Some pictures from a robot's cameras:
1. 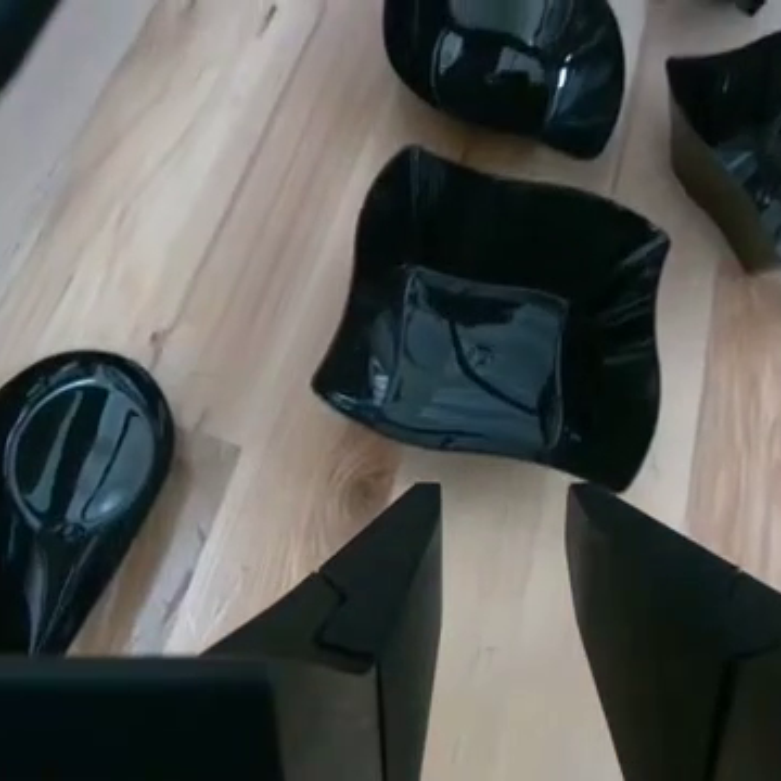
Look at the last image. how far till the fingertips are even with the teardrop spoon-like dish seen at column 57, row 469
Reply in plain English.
6.3 centimeters.

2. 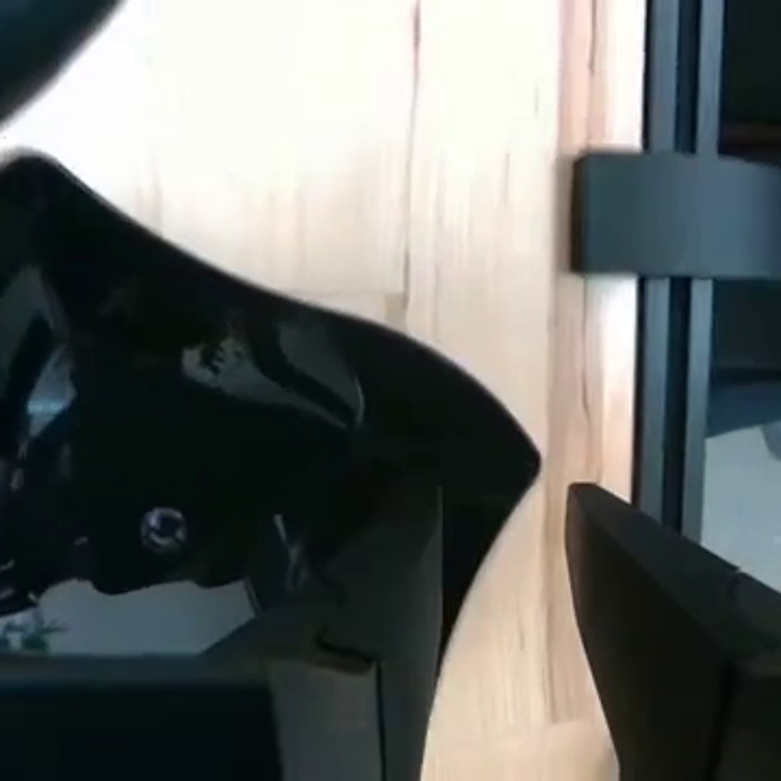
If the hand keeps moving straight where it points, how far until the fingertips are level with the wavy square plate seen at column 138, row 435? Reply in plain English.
About 1.4 centimeters.

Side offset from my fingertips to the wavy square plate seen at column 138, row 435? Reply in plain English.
Roughly 6.3 centimeters to the left for the wavy square plate seen at column 138, row 435.

